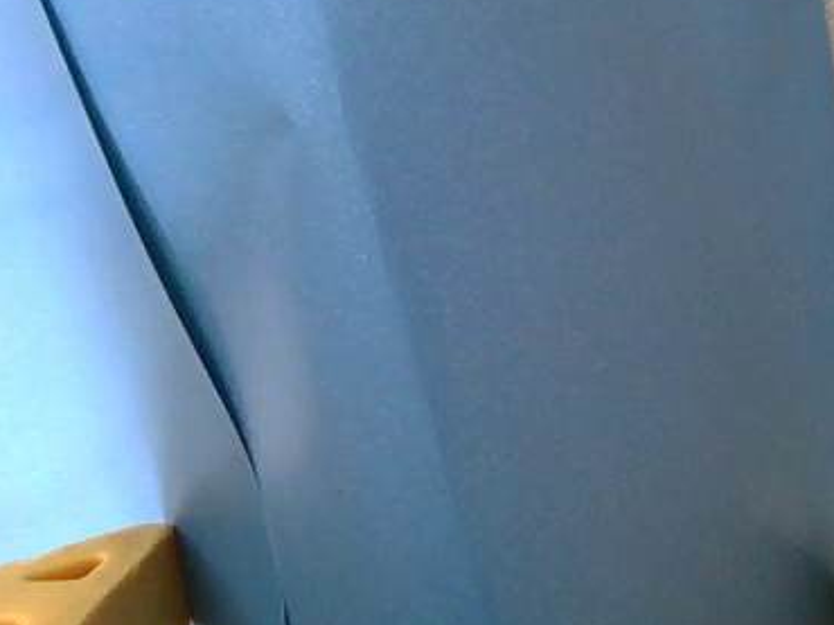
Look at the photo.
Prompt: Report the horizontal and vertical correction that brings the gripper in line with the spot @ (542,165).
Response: 0.2 cm right; 4.5 cm up

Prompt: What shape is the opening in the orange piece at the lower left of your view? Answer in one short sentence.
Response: It is a narrow, elongated slot.

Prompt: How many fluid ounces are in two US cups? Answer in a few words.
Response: 16 fluid ounces

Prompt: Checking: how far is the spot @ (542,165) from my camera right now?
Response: roughly 7.6 cm

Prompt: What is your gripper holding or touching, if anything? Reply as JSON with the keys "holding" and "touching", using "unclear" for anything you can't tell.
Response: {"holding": "unclear", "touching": "unclear"}

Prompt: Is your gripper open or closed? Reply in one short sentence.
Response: I can't tell, because the view doesn't clearly show both of my gripper's fingers.

